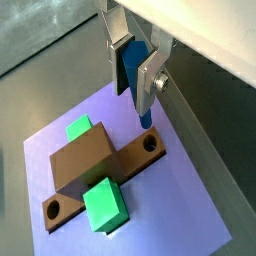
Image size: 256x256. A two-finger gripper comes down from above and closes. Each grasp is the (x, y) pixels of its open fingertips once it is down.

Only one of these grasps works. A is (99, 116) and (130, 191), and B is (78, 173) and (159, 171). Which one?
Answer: A

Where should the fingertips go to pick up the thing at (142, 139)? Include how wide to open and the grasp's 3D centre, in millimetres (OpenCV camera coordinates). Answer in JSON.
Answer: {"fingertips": [[82, 127], [136, 180]], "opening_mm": 85, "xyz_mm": [-21, 21, 180]}

